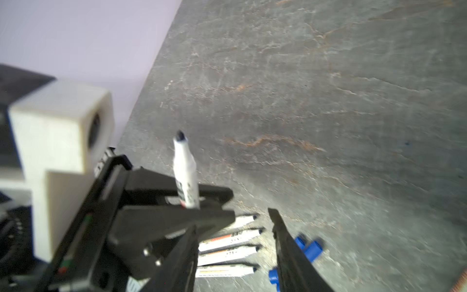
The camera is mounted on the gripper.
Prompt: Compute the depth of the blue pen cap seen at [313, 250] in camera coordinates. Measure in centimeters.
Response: 19 cm

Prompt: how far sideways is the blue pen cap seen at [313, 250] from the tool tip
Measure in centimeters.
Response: 9 cm to the right

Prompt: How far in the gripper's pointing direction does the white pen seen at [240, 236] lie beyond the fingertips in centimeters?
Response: 9 cm

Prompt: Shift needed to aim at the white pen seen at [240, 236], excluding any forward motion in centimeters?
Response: 1 cm to the right; 14 cm down

